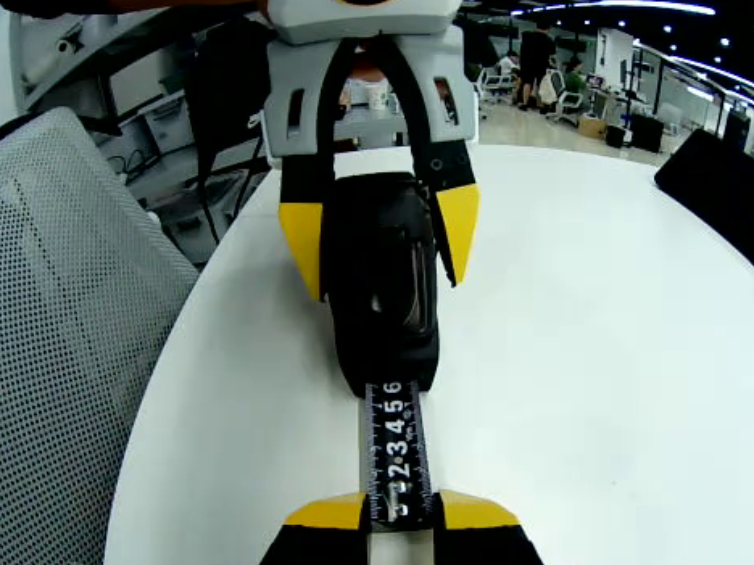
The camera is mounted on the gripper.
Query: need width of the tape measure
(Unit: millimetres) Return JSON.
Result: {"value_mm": 22}
